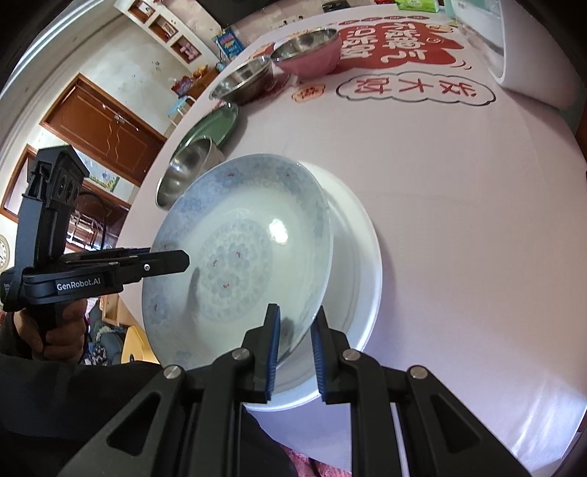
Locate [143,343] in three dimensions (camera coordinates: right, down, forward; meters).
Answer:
(-0.637, 0.379, 0.735)

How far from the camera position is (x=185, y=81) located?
1783 mm

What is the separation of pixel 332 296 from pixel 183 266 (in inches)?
4.84

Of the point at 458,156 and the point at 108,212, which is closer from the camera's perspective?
the point at 458,156

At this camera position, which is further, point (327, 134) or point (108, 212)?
point (108, 212)

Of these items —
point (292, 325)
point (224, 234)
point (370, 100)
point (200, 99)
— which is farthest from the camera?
point (200, 99)

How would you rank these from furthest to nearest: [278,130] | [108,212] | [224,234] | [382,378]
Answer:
[108,212] > [278,130] > [224,234] > [382,378]

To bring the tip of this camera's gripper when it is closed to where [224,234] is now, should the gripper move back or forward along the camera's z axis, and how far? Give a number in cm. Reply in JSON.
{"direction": "forward", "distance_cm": 5.2}

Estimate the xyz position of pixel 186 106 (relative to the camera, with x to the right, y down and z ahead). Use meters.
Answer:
(-1.281, -1.736, 2.006)

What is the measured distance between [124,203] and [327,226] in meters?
3.582

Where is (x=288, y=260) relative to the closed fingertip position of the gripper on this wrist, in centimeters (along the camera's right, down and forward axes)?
(-0.5, -3.2, 1.4)

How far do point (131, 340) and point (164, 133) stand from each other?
340.8 cm

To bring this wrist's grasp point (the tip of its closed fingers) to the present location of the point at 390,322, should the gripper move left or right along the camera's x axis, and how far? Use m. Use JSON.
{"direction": "right", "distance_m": 0.067}

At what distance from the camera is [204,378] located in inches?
2.68

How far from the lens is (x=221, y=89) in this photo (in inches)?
14.44

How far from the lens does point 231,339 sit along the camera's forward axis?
142mm

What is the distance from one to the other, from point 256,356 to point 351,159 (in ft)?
0.637

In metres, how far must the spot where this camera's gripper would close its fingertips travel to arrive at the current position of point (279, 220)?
0.066

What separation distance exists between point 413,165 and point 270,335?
0.182 m

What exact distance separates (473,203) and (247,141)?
0.295 meters

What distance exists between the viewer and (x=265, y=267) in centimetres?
15.0

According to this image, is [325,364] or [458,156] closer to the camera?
[325,364]

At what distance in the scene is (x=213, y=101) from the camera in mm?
457

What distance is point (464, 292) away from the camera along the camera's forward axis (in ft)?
0.406

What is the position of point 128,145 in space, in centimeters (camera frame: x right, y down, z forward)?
(-254.5, -164.2, 243.7)

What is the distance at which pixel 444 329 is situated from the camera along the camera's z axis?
0.123 m

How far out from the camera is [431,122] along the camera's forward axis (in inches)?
6.83
